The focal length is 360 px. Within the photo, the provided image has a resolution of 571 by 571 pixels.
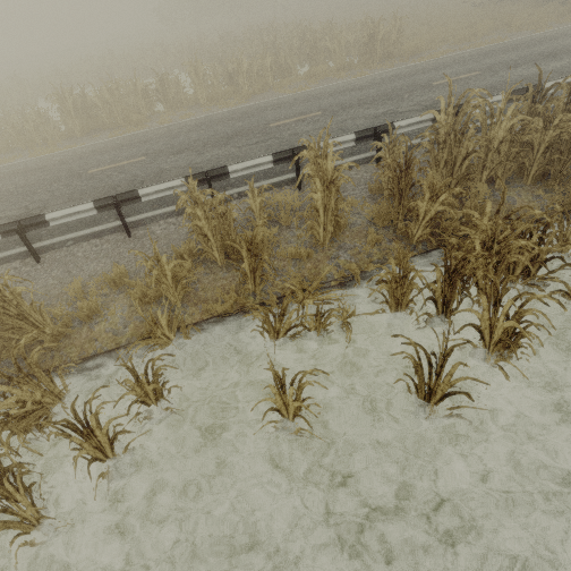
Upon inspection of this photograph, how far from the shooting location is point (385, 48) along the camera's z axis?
17.6 m

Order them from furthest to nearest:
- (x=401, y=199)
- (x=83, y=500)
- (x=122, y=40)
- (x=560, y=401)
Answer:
(x=122, y=40) → (x=401, y=199) → (x=560, y=401) → (x=83, y=500)

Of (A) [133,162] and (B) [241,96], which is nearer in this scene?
(A) [133,162]

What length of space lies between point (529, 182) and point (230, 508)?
25.6ft

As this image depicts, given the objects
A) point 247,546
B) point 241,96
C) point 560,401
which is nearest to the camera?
point 247,546

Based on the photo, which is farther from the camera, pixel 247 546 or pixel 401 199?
pixel 401 199

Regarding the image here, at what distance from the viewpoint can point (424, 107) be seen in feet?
35.9

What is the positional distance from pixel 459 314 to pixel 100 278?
6.44m

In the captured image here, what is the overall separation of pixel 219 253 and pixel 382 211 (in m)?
3.11

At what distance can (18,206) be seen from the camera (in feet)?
30.1

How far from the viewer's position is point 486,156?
7227mm

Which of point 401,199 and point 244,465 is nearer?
point 244,465

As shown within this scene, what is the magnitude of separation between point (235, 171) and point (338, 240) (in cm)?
293

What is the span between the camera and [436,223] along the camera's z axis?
6936 mm

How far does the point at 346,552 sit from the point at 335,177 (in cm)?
523

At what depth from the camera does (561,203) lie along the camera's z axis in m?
7.01

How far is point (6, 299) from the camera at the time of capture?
15.4 feet

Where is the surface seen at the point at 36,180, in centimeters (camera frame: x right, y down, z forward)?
(-770, -325, 1046)

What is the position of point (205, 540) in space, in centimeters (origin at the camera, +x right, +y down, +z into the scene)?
(-92, 287, 417)

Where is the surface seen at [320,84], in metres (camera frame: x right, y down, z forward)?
(1.48, -8.86, 15.69)

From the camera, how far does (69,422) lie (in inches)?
147

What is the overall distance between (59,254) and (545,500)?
892cm
